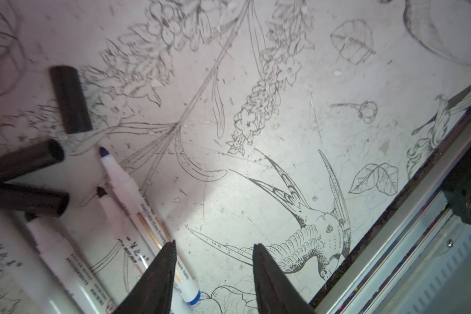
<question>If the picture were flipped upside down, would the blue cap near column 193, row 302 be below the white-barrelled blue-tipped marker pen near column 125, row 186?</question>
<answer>No</answer>
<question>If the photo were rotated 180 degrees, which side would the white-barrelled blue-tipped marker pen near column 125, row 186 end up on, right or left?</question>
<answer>Right</answer>
